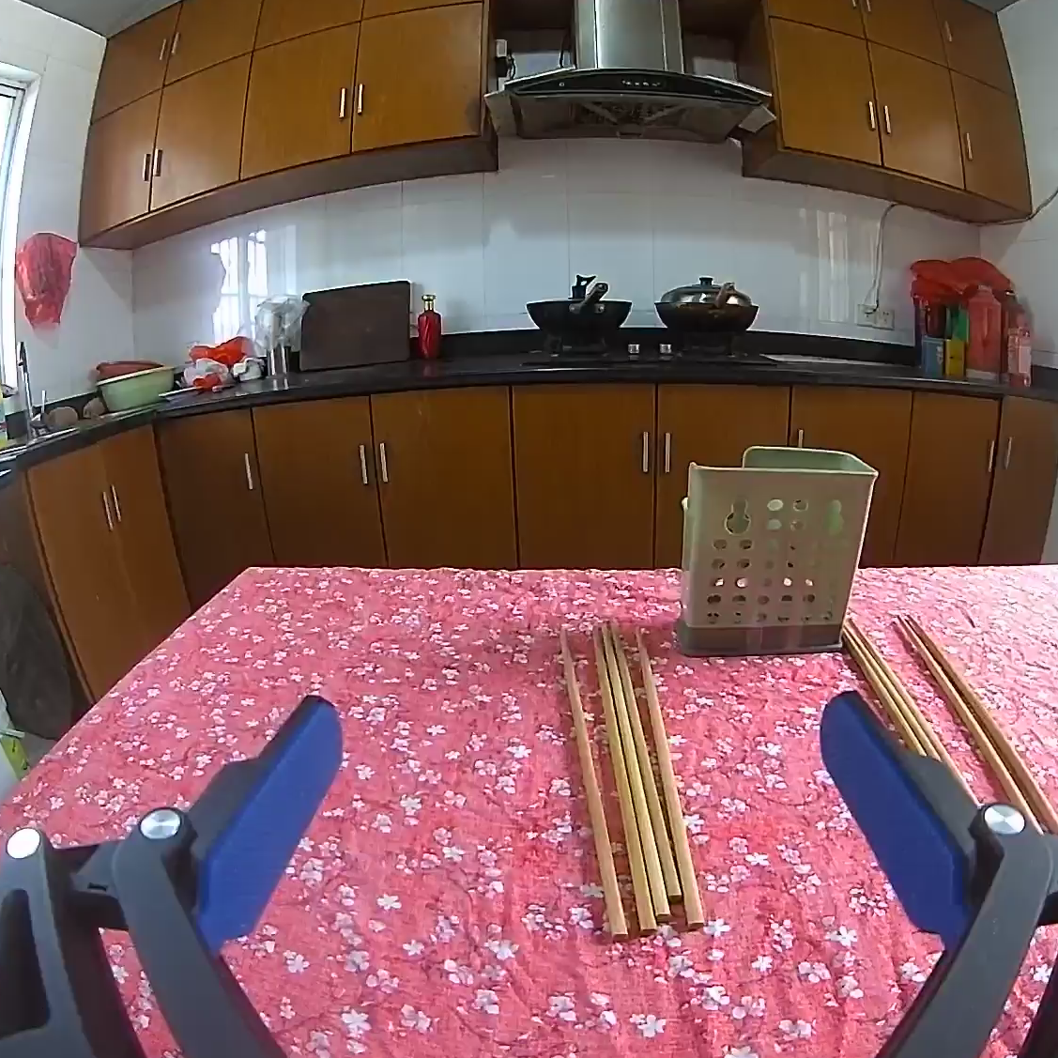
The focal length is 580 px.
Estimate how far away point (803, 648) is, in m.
0.414
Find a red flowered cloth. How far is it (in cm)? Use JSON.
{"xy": [433, 964], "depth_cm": 18.4}
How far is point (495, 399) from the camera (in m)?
1.452
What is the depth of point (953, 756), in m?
0.286
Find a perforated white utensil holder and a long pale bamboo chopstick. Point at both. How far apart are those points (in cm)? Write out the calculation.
Perforated white utensil holder: at (772, 536), depth ≈ 38.1 cm
Long pale bamboo chopstick: at (646, 672), depth ≈ 38.9 cm
Offset in the image plane ≈ 12.7 cm
Depth offset = 38.9 − 38.1 = 0.8 cm
Total distance = √(offset in the image plane² + depth offset²) = √(12.7² + 0.8²) = 12.7 cm
